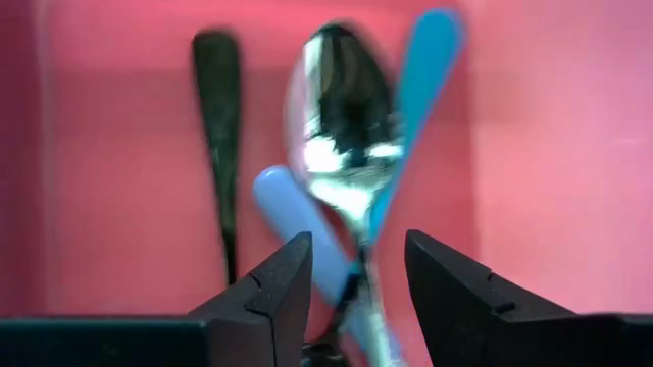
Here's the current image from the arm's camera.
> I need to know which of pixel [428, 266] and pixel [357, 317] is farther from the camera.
pixel [357, 317]
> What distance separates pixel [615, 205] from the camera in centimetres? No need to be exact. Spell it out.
fourteen centimetres
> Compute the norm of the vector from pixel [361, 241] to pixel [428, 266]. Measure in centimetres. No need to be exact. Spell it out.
three centimetres
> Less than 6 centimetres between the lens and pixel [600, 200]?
no
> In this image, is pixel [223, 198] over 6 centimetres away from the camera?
yes
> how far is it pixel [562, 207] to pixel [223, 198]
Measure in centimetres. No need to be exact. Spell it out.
fourteen centimetres
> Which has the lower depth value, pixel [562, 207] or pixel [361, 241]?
pixel [361, 241]
